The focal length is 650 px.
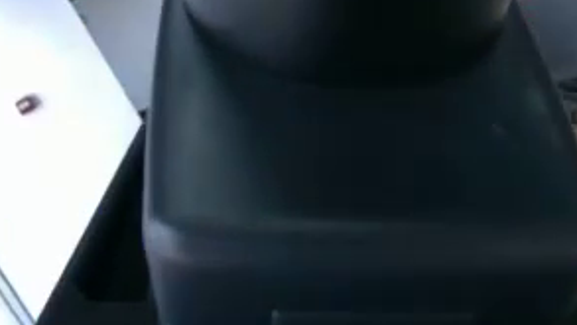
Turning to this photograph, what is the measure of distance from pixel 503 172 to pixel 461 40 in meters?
0.014

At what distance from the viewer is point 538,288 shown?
58 mm

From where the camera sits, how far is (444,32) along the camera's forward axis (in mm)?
61

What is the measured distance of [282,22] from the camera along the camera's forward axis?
60 mm

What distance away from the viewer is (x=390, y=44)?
2.38 inches

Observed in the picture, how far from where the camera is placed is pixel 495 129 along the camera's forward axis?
61mm

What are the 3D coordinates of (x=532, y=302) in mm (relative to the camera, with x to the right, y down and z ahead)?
(22, 12, 59)

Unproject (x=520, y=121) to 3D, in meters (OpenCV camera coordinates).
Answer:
(0.022, -0.004, 0.062)

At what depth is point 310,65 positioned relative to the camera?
62mm

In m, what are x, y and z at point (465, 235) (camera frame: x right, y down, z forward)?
(0.015, 0.006, 0.055)

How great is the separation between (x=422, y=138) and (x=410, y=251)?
1.1 centimetres

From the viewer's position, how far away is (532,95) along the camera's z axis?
0.064m

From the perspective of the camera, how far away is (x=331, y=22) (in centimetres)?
5.9

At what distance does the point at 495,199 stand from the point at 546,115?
12mm

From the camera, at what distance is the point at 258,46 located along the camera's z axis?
62 mm
